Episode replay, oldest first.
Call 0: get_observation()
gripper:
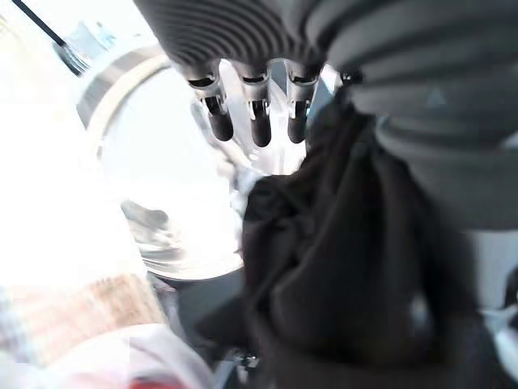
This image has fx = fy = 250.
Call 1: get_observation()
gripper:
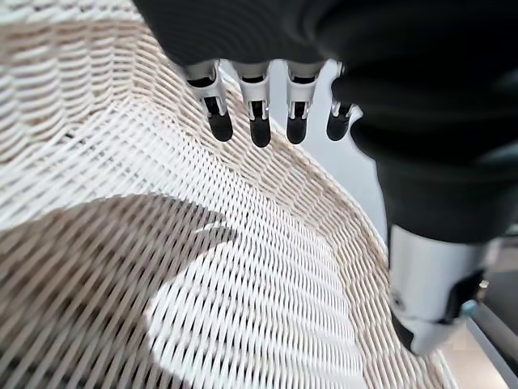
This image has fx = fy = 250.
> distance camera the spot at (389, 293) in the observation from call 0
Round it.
Approx. 7 cm
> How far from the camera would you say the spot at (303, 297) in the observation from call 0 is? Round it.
Approx. 7 cm
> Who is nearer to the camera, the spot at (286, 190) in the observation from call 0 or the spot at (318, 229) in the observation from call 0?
The spot at (318, 229) in the observation from call 0
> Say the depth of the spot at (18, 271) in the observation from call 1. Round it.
Approx. 9 cm
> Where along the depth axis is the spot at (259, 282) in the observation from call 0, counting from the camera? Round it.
Approx. 9 cm
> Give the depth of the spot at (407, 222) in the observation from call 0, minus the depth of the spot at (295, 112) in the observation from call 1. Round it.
-7 cm
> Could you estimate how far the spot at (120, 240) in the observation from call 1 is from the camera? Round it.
Approx. 13 cm
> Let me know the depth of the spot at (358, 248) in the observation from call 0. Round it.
Approx. 7 cm
